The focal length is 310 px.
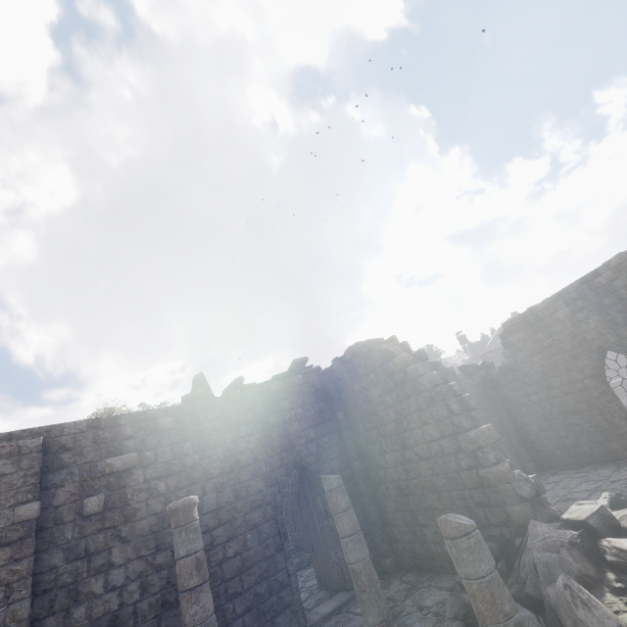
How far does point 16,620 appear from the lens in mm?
6285

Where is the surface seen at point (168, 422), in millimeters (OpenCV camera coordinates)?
(-4434, 3329, 9555)

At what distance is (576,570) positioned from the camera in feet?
16.8

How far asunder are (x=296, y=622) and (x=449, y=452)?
6.16 meters

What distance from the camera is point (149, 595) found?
7.50 m

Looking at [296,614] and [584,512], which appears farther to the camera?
[296,614]

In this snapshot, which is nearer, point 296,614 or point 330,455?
point 296,614

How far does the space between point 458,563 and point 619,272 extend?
13.5 meters

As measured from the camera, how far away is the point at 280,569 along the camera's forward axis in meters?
8.88

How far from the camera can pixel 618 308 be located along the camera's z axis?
12.4 metres

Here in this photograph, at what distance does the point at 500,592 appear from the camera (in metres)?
4.45

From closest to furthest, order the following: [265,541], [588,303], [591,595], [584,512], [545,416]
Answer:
1. [591,595]
2. [584,512]
3. [265,541]
4. [588,303]
5. [545,416]

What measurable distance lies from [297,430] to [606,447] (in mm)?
12842

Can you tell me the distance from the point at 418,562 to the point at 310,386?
6.38m

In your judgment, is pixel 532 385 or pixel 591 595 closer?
pixel 591 595

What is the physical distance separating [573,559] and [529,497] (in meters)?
1.44

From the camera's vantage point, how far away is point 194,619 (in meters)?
5.46

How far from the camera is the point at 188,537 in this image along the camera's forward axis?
6023 mm

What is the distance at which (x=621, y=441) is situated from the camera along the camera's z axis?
41.1ft

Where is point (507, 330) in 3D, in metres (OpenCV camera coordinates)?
(9.89, 0.87, 15.94)

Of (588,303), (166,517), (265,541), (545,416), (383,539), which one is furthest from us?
(545,416)

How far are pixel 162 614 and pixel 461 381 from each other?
14.9m

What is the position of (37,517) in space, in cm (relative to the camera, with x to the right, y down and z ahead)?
(-625, 463, 711)
